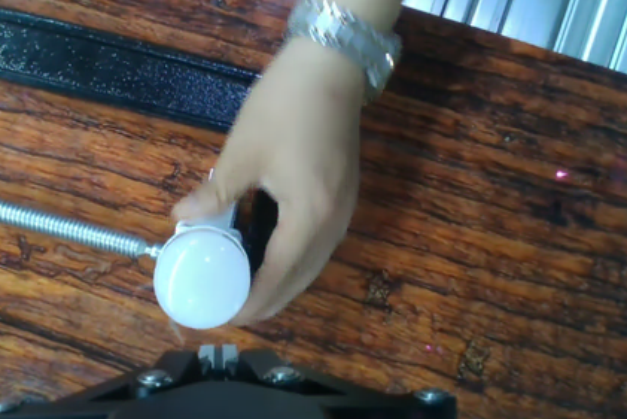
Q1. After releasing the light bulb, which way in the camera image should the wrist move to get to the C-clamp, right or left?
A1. Left.

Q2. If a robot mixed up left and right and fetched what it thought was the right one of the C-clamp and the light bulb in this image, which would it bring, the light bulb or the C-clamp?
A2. The C-clamp.

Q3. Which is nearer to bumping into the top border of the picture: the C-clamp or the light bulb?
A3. The C-clamp.

